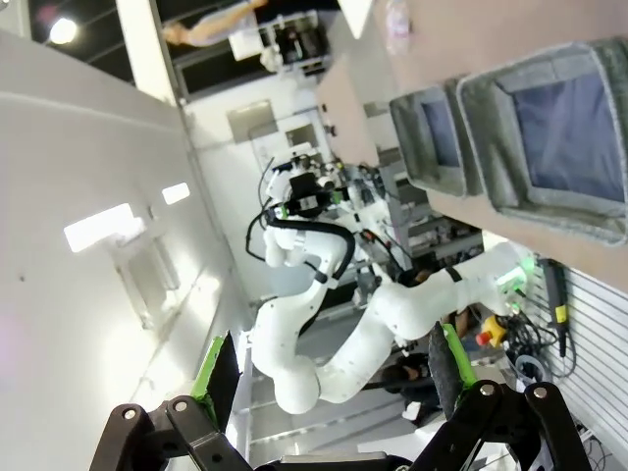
Input: Give me the depth of the surface at <78, 237>. Round it.
Output: Relative to the camera, the surface at <78, 237> sits at a depth of 2.0 meters.
Input: Where along the depth axis is the surface at <392, 183>, counting from the camera? Round it.
Output: The distance from the camera to the surface at <392, 183> is 1.9 meters.
Input: Am I right that the surface at <214, 16> is closer to the camera than the surface at <603, 170>, or not?
Output: No.
